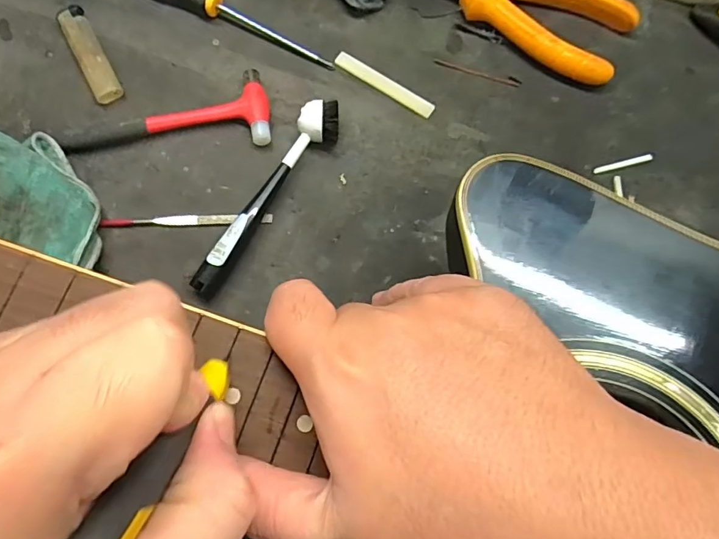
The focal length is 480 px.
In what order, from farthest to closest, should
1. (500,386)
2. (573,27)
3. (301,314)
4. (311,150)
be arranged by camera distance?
(573,27) > (311,150) > (301,314) > (500,386)

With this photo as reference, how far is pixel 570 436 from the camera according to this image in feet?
0.461

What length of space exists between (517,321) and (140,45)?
13.35 inches

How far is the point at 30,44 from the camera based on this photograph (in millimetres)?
352

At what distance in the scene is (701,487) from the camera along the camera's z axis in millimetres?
133

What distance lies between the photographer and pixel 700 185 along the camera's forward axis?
13.71 inches

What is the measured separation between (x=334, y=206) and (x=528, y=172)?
0.453ft

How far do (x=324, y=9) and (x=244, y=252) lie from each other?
0.200 meters

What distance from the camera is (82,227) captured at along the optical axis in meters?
0.296

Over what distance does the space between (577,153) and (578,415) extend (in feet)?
0.828

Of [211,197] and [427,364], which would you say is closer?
[427,364]

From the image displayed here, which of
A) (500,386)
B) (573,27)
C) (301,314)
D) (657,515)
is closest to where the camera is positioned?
(657,515)

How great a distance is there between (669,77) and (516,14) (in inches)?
4.85

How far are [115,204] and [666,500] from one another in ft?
1.080

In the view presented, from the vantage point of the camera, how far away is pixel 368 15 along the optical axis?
0.371m

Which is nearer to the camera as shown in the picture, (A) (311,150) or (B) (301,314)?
(B) (301,314)

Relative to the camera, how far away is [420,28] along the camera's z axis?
371mm

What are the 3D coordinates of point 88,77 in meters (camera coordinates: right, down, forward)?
(-0.195, -0.138, 0.339)

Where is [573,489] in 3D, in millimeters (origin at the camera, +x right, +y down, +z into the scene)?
(57, 59, 132)

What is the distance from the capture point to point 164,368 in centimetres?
11.6

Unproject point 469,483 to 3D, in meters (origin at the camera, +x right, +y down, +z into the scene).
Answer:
(0.031, 0.060, 0.137)

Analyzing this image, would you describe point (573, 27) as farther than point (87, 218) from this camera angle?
Yes

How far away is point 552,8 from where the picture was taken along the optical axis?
1.222 ft
